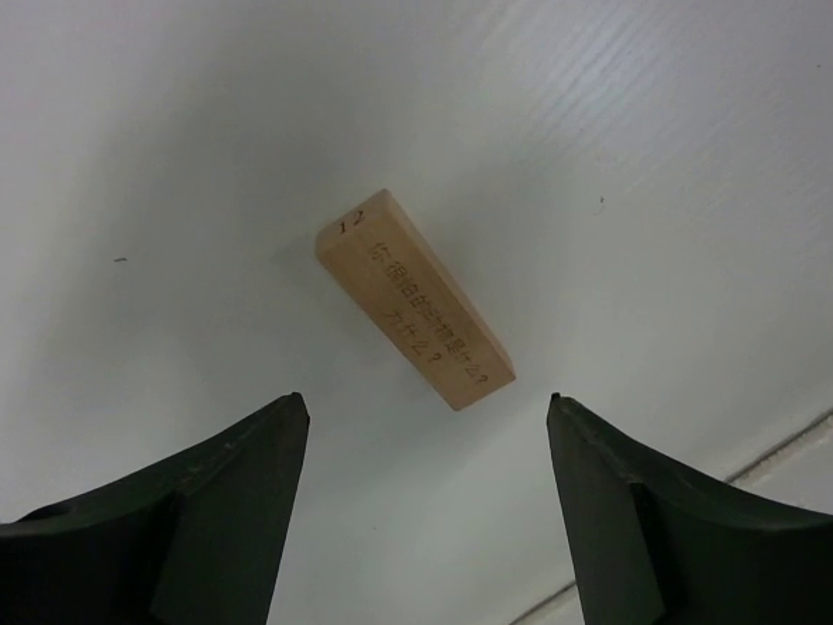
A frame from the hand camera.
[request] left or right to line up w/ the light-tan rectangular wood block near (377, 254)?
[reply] left
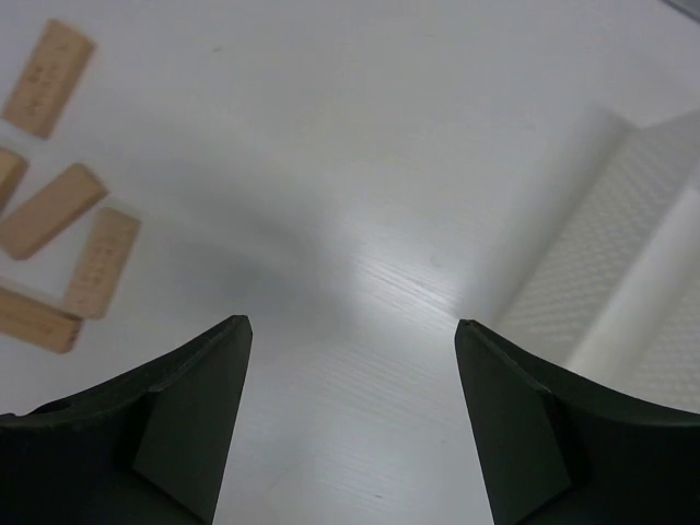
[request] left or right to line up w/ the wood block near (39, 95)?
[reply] left
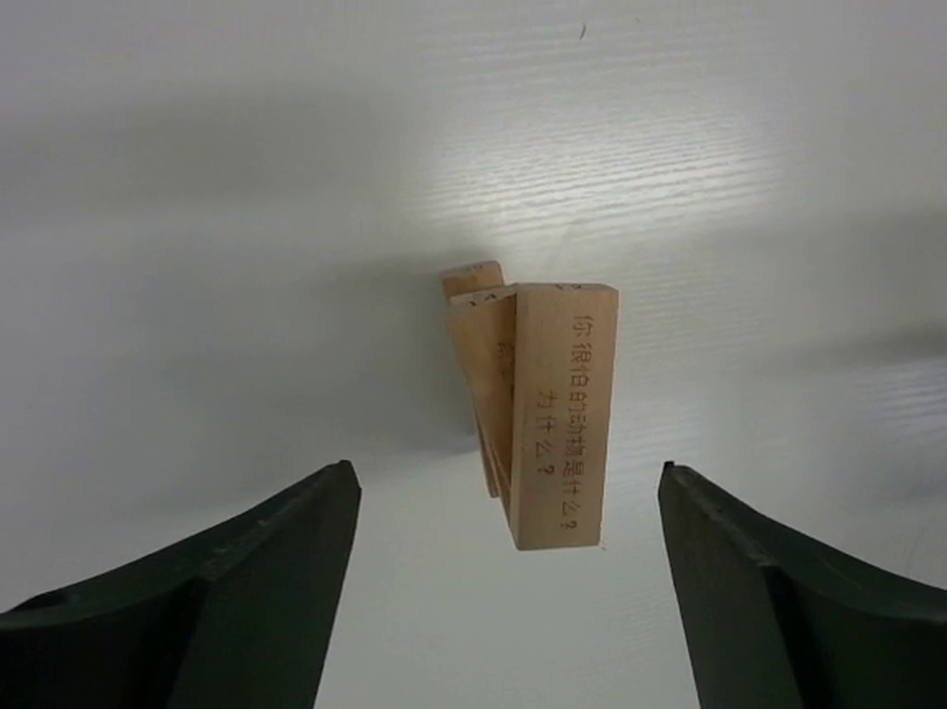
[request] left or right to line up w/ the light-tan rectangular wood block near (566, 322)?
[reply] right
